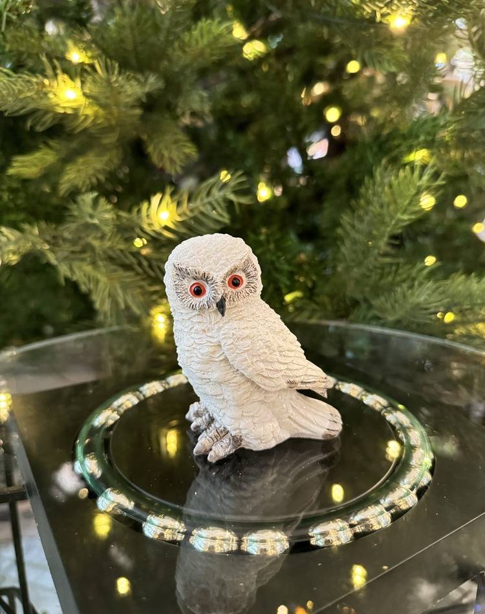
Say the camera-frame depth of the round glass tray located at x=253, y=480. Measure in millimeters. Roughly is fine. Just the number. 334
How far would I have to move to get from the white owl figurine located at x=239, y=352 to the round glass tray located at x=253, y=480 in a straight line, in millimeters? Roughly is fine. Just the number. 54
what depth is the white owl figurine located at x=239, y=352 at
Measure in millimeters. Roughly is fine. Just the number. 325
